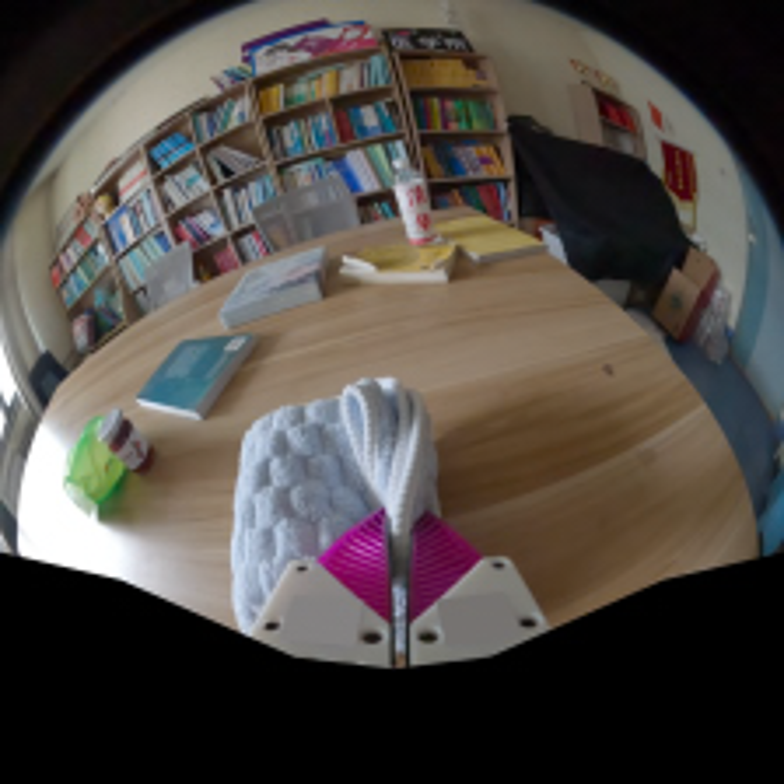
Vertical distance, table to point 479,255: 16 mm
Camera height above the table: 238 mm
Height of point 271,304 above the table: 22 mm
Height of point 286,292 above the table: 36 mm
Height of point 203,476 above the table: 0 mm
